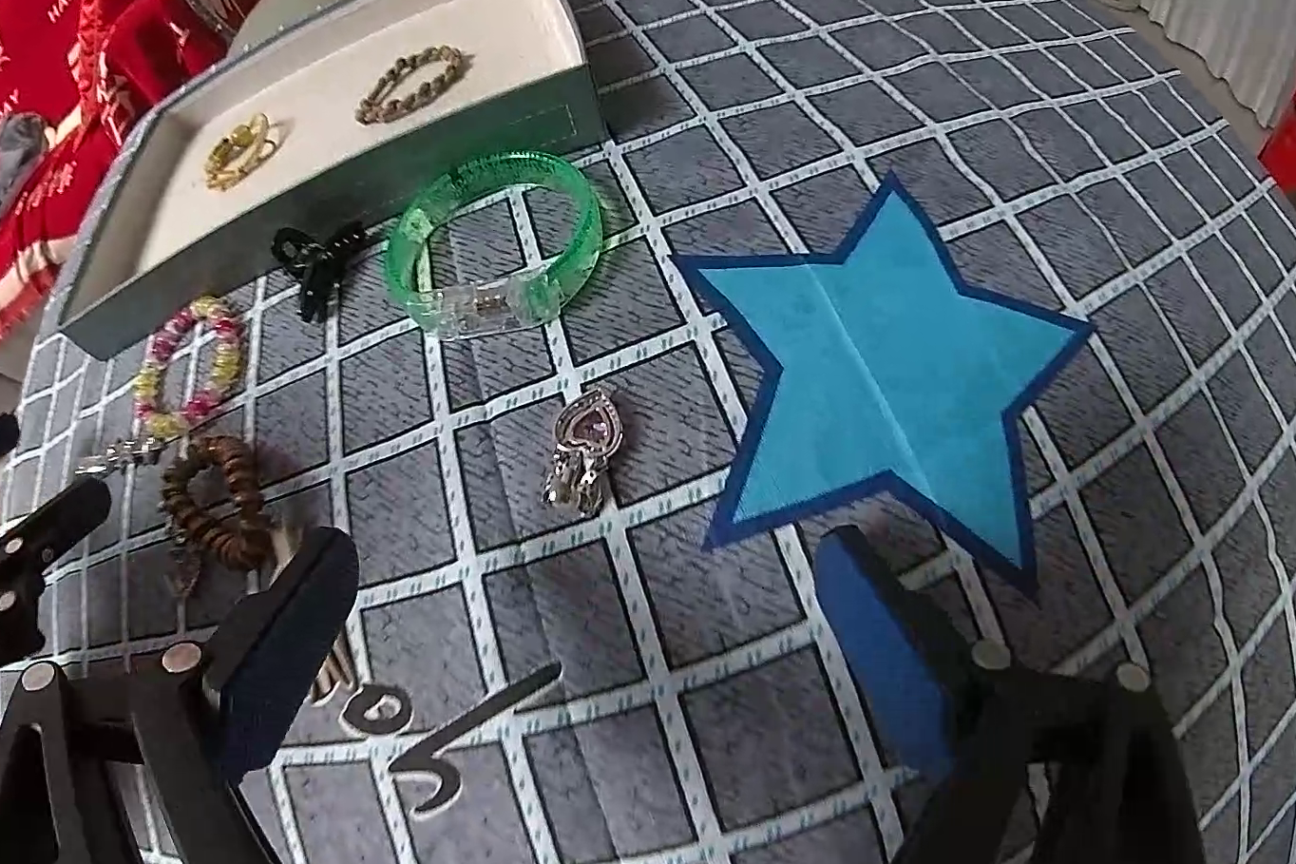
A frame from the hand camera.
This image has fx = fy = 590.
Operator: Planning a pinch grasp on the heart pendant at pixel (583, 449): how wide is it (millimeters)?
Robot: 17 mm
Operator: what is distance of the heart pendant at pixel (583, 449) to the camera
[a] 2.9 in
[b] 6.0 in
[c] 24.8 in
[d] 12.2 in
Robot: b
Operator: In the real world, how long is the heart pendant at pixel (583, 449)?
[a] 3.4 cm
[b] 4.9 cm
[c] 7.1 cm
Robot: a
